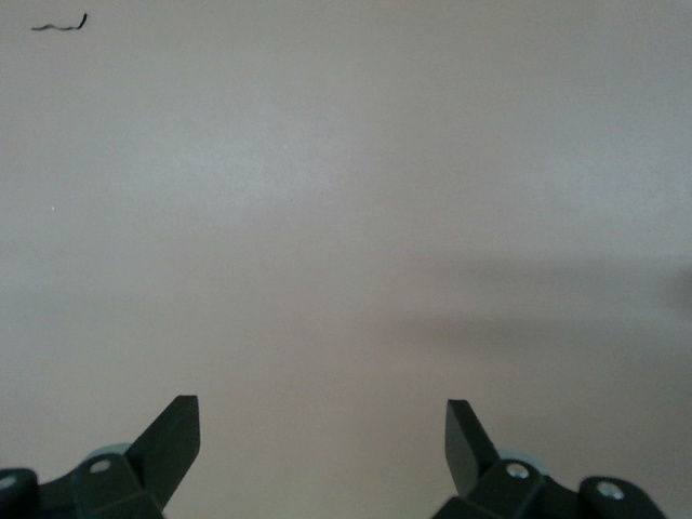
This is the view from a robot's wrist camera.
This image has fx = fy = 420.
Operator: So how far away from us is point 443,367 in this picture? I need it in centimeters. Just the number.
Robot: 63.1
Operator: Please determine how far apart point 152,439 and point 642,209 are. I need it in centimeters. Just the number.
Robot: 67.9
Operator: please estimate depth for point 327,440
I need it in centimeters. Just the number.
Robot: 65.6
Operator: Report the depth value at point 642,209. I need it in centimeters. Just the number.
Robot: 58.9
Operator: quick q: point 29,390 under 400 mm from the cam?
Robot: No
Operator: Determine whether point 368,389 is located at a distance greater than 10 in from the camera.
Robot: Yes
